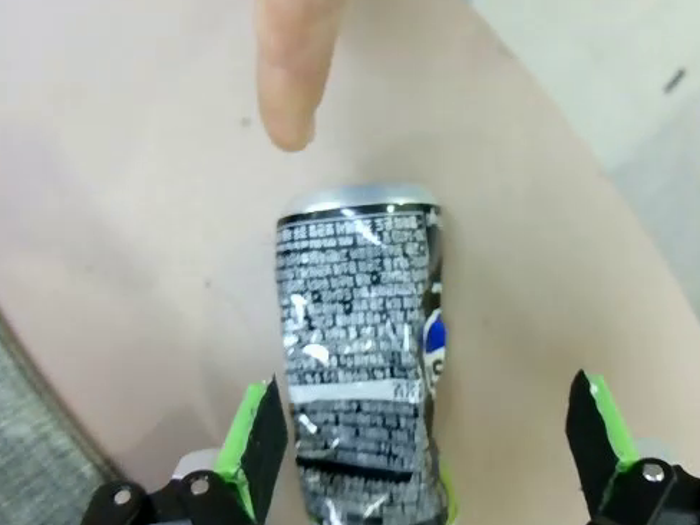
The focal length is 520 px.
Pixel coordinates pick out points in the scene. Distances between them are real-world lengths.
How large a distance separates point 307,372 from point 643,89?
3.787 ft

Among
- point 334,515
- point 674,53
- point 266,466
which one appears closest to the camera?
point 266,466

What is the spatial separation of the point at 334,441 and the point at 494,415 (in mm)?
72

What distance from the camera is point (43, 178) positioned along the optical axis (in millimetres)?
195

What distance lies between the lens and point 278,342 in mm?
191

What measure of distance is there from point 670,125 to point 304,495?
1175 mm

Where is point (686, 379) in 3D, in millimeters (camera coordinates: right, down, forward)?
(136, 49, 181)

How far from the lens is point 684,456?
183 millimetres

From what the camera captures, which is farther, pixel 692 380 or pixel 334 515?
pixel 692 380

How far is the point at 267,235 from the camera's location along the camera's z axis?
18.9 centimetres

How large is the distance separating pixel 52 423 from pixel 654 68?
1.248 metres

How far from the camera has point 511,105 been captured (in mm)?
182

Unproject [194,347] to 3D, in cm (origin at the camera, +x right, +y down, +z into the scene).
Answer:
(-5.9, 3.2, 19.3)

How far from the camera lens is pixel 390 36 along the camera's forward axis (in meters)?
0.183

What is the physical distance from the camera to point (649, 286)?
181 millimetres

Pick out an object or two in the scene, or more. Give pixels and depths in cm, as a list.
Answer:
- crushed dark can (357, 357): 13.9 cm

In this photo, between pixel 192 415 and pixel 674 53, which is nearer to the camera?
pixel 192 415

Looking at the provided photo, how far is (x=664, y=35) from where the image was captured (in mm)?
987
